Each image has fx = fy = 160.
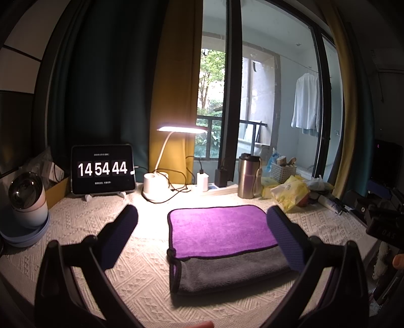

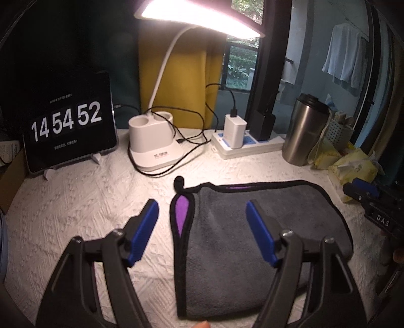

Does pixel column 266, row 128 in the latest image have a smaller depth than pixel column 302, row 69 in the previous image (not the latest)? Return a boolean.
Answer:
True
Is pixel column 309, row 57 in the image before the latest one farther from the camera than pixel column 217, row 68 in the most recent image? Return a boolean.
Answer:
True
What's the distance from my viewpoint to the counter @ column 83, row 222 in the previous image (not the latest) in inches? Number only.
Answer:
12.0
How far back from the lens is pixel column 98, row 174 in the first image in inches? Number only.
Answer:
18.2
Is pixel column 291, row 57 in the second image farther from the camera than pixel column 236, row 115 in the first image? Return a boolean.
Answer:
True
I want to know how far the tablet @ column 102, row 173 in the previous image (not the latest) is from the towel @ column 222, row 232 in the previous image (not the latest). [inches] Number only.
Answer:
17.4
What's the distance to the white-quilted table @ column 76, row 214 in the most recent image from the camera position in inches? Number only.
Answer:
7.0
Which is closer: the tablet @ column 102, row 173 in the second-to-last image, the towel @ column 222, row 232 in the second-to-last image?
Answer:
towel
